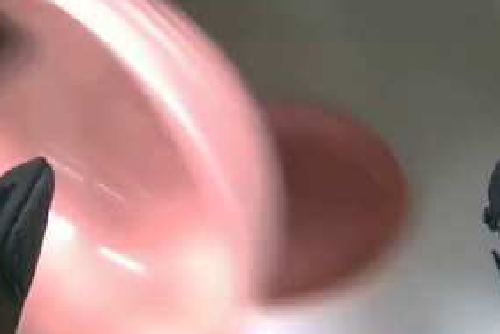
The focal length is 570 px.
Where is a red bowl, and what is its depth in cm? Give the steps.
Position in the image: (341, 205)
Edge pixels: (287, 204), (409, 202)
Apparent span = √((409 - 287)² + (204 - 202)²) = 122 px
Actual span ≈ 7.7 cm
Depth = focal length · actual span / apparent span = 570 · 7.7 / 122 = 36.0 cm
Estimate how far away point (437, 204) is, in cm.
35.7
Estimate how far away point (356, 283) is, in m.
0.331
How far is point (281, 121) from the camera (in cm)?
40.8
